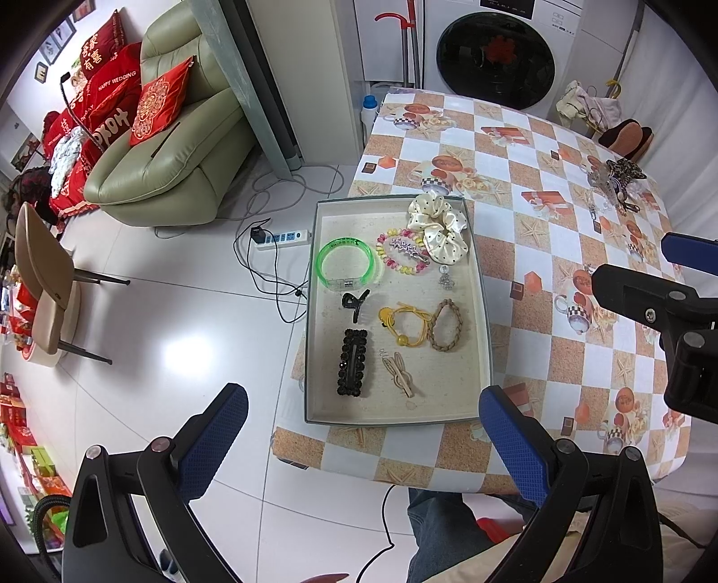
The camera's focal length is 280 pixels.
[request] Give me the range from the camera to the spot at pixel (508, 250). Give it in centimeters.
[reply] 35.8 cm
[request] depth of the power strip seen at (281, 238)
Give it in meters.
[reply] 1.044 m
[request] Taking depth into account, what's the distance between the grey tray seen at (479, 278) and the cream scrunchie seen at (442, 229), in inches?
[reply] 3.3 in
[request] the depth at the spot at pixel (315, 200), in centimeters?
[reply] 111.1 cm
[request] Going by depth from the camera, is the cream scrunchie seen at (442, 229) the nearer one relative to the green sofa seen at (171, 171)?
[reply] Yep
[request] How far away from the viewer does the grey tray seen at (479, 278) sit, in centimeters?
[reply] 31.7 cm
